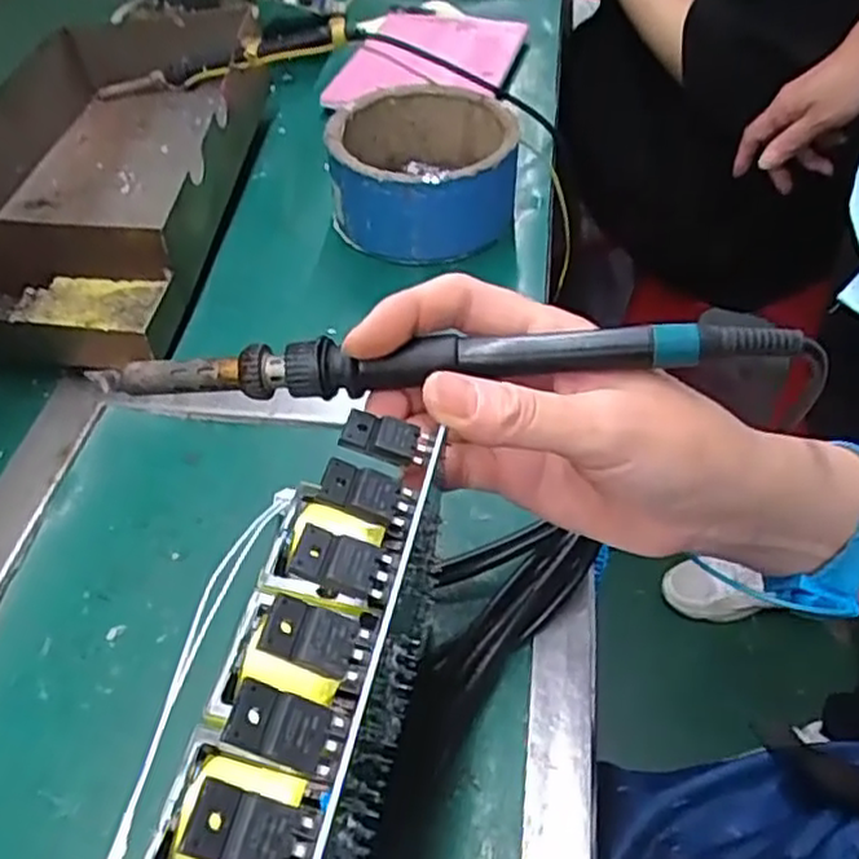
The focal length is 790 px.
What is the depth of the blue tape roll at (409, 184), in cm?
52.7
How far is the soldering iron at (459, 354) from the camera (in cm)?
26.2
